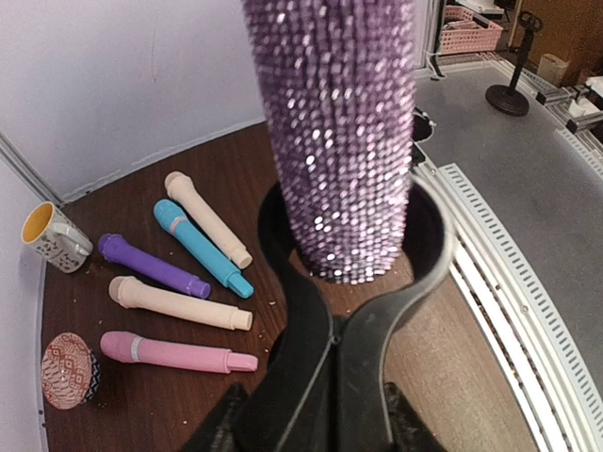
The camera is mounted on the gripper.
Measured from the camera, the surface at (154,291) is 417 millimetres away.
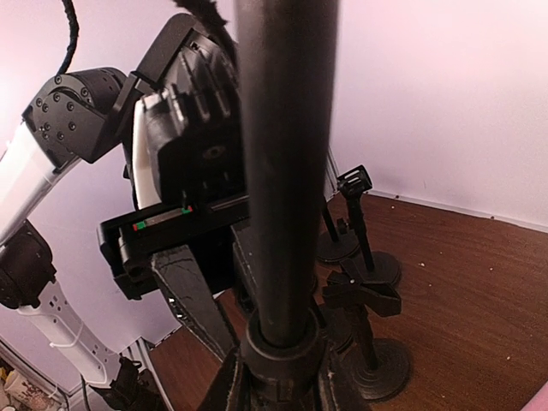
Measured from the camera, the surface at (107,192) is 548 millimetres away.
